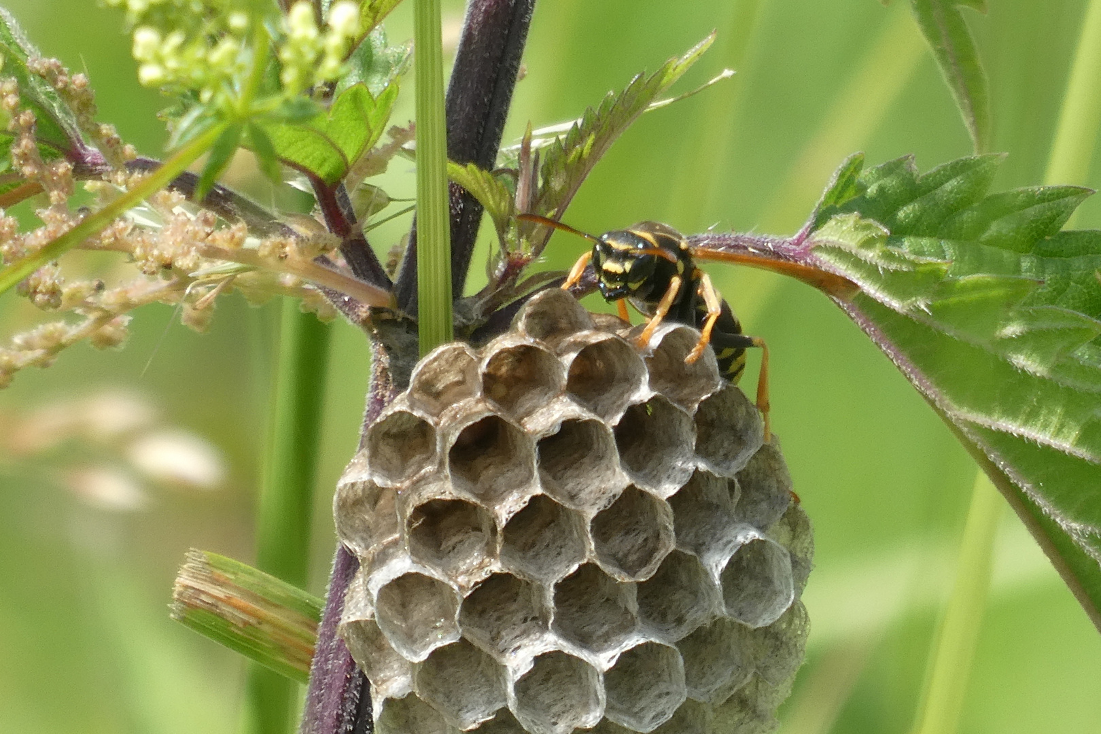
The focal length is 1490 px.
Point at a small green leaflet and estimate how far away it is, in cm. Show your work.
Location: (602, 132)
Edges: (532, 211), (712, 33)
Size in pixels = √((712 − 532)² + (211 − 33)²) = 253 px
True size ≈ 1.3 cm
Depth = focal length × true size / size in pixels = 1490 × 1.3 / 253 = 7.7 cm
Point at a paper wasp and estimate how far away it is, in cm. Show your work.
Location: (669, 293)
Edges: (525, 213), (767, 372)
Size in pixels = √((767 − 525)² + (372 − 213)²) = 290 px
True size ≈ 1.7 cm
Depth = focal length × true size / size in pixels = 1490 × 1.7 / 290 = 8.7 cm
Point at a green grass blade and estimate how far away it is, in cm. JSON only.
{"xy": [248, 612], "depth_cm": 8.9}
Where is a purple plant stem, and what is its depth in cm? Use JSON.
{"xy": [349, 234], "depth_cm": 8.0}
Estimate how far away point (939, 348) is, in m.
0.082
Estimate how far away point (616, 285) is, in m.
0.087
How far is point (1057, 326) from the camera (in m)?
0.078
